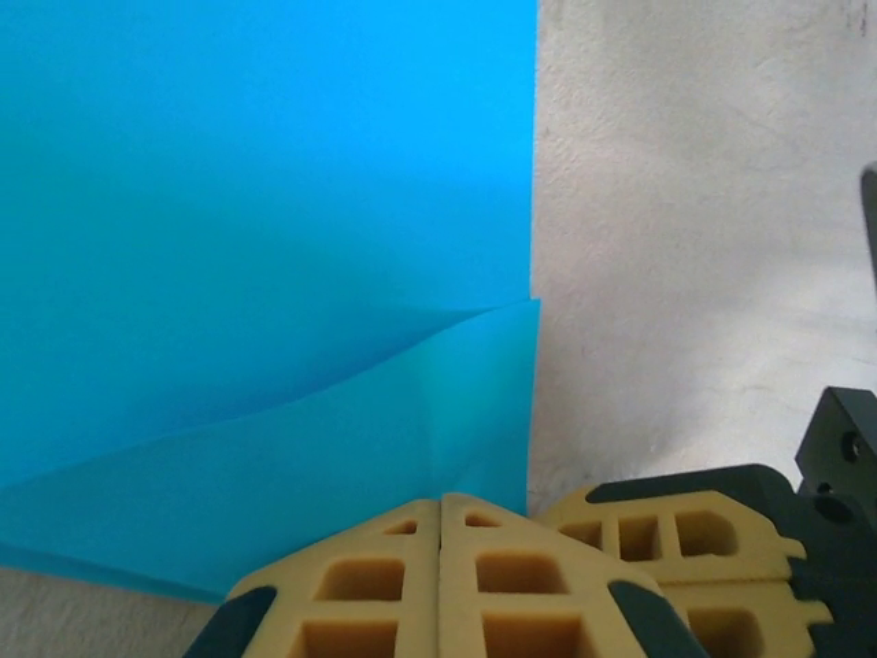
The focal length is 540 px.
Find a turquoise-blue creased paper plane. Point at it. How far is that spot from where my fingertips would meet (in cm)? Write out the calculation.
Where the fingertips would meet: pixel (437, 520), depth ≈ 9.4 cm
Turquoise-blue creased paper plane: pixel (189, 510), depth ≈ 6.4 cm
Forward = object depth - fingertip depth = 6.4 - 9.4 = -3.0 cm
Right of the fingertips ≈ -3.0 cm
Down from the fingertips ≈ -1.2 cm
Straight-line distance = √(forward² + right² + down²) = √((-3.0)² + (-3.0)² + (-1.2)²) = 4.4 cm
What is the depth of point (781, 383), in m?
0.227
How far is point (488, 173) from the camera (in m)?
0.095
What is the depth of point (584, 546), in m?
0.072
